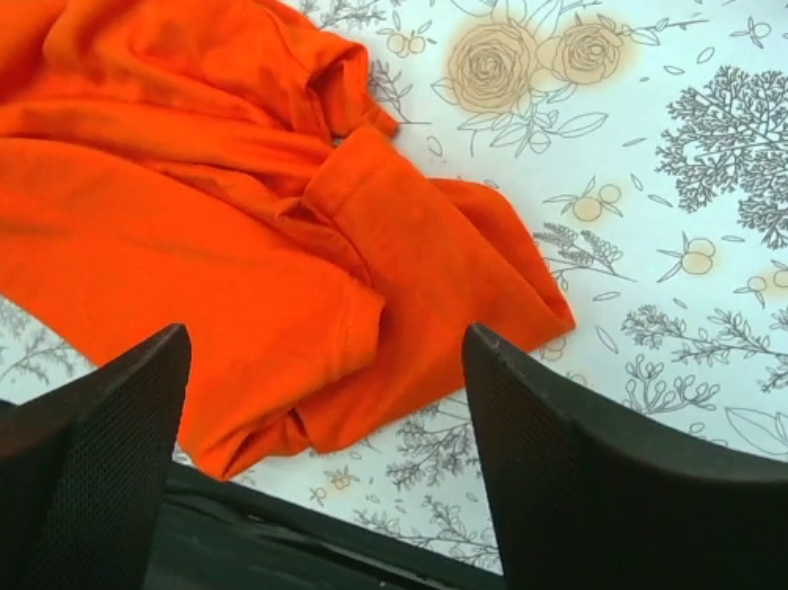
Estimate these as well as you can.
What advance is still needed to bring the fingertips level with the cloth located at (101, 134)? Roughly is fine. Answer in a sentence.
The axial distance from the jaws to the cloth located at (101, 134) is 20 centimetres.

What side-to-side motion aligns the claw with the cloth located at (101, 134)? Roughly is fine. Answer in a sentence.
The off-center distance of the cloth located at (101, 134) from the gripper centerline is 13 centimetres to the left.

